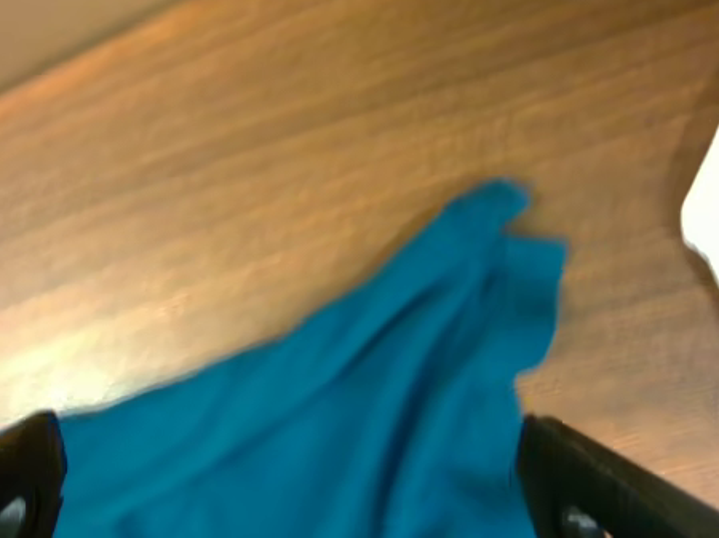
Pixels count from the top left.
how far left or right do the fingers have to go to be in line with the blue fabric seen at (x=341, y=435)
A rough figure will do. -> 0.02 meters right
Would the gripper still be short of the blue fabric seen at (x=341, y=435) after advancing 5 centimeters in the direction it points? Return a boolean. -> true
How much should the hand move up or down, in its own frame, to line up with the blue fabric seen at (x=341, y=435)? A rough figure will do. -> 0.10 meters down
